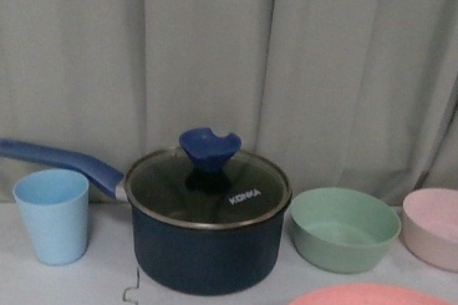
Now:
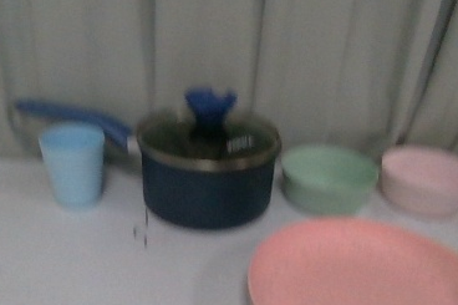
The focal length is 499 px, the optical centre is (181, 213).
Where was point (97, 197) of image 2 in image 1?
[82, 252]
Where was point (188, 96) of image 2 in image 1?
[184, 140]
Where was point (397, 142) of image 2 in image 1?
[418, 181]
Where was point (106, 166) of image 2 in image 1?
[92, 212]
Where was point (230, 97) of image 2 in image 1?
[232, 140]
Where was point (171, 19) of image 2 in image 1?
[163, 51]
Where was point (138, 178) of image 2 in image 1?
[129, 229]
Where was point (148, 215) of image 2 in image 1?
[140, 276]
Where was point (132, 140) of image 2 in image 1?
[121, 187]
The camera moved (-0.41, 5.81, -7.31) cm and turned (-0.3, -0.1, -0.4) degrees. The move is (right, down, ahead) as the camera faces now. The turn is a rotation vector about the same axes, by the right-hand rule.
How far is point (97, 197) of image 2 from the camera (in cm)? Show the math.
Same point in image 1: (82, 252)
Lens distortion: small
Corrected for the turn = (82, 252) rotated by (0.3, 0.1, 0.4) degrees = (83, 249)
Parallax in y = 249 - 197 = 52 px
Pixels from centre = 249 - 213 = 36 px
Depth = (focal length · move down - pixels from centre · move ahead) / parallax = (499 · 5.81 - 36 · (-7.31)) / 52 = (2899.19 - (-263.16)) / 52 = 3162.35 / 52 = 60.8 cm
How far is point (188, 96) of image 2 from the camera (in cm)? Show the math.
Same point in image 1: (184, 140)
Lens distortion: small
Corrected for the turn = (184, 140) rotated by (0.3, 0.1, 0.4) degrees = (185, 137)
Parallax in y = 137 - 96 = 41 px
Pixels from centre = 137 - 213 = -76 px
Depth = (focal length · move down - pixels from centre · move ahead) / parallax = (499 · 5.81 - (-76) · (-7.31)) / 41 = (2899.19 - 555.56) / 41 = 2343.63 / 41 = 57.2 cm
